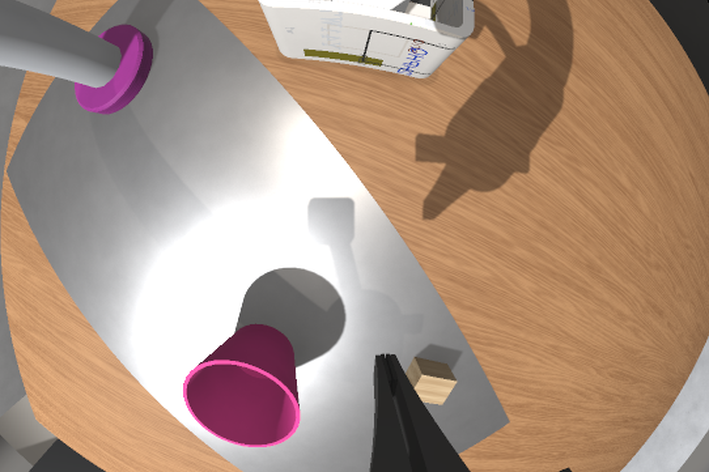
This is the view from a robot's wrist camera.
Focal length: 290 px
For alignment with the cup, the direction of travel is left.
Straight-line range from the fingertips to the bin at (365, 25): 18 centimetres.
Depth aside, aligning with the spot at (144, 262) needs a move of 20 centimetres to the left and 1 centimetre up.
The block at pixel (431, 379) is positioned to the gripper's right.
